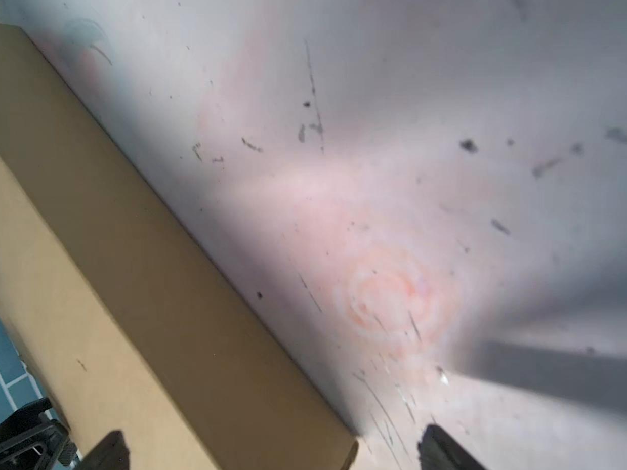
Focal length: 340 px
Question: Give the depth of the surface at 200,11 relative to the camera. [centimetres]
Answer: The surface at 200,11 sits about 11.9 cm away.

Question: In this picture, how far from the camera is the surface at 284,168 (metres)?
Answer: Estimated at 0.121 m.

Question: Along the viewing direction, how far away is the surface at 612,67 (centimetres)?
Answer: About 7.4 cm from the camera.

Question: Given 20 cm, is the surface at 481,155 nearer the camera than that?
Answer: Yes

